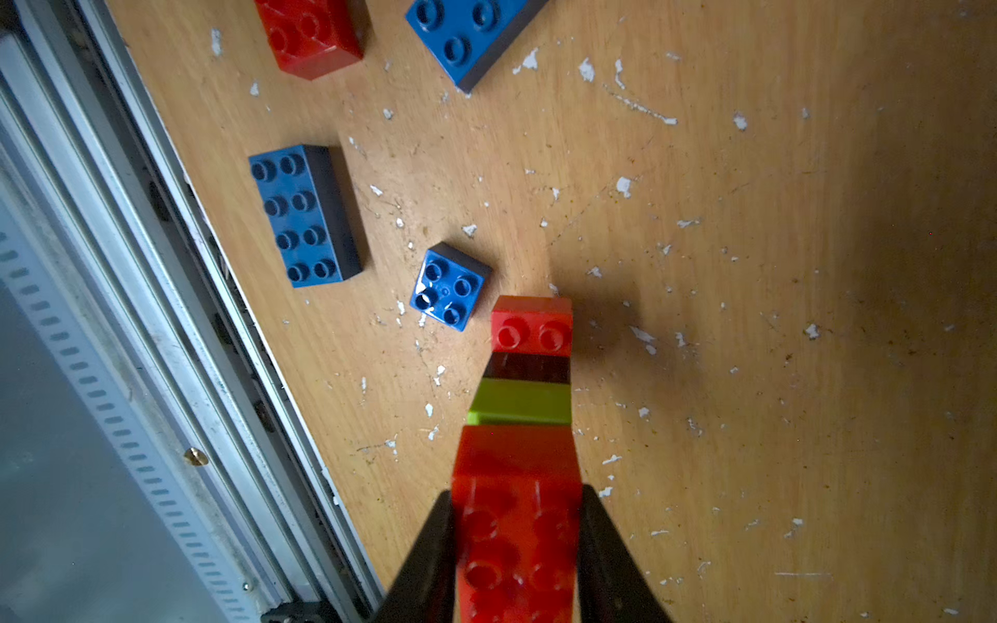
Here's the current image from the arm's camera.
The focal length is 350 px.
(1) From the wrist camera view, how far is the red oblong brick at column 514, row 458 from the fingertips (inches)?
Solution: 0.7 inches
